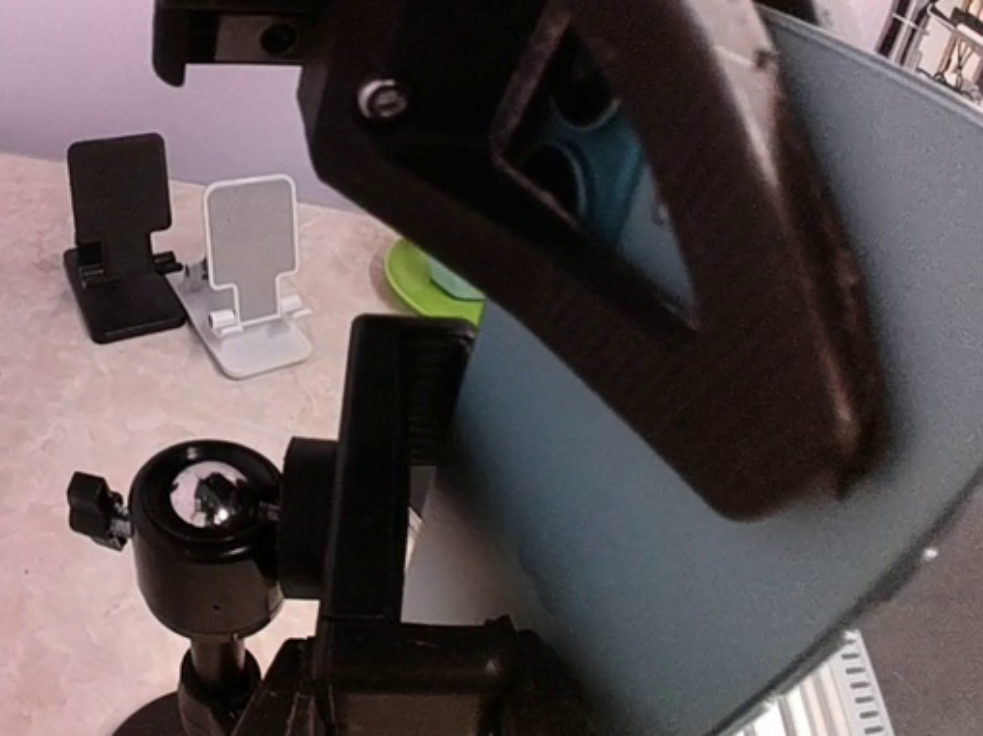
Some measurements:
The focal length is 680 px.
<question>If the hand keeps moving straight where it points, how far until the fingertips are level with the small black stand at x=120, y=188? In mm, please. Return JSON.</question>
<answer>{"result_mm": 356}</answer>
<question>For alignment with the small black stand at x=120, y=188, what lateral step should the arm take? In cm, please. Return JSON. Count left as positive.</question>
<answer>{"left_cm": 18.4}</answer>
